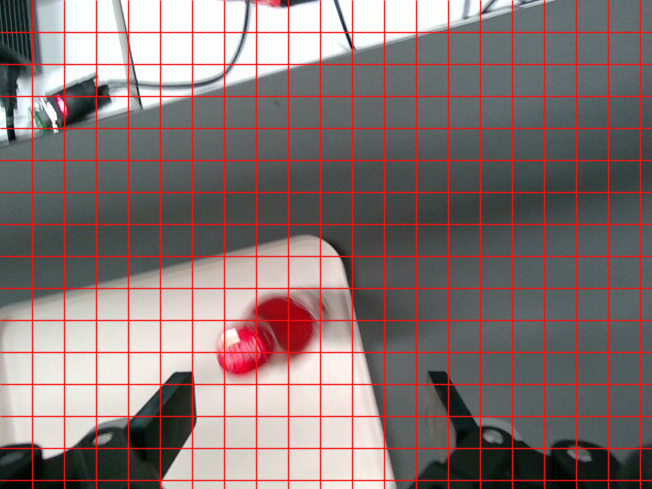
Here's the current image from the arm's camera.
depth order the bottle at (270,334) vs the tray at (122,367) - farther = The tray
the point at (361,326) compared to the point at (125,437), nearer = The point at (125,437)
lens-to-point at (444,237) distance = 37.5 centimeters
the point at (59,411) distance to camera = 39.1 centimeters
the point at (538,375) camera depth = 35.9 centimeters
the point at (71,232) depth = 40.5 centimeters
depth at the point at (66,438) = 38.8 centimeters
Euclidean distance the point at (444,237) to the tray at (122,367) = 34.3 centimeters
